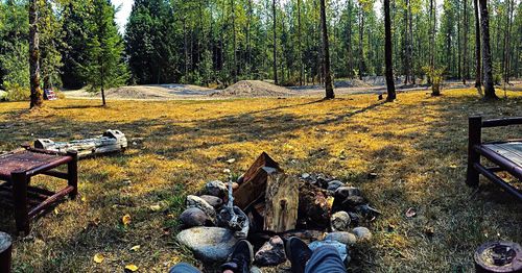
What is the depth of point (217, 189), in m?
4.477
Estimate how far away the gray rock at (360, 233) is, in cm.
346.8
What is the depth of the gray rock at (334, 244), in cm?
316.0
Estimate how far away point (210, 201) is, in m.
4.207
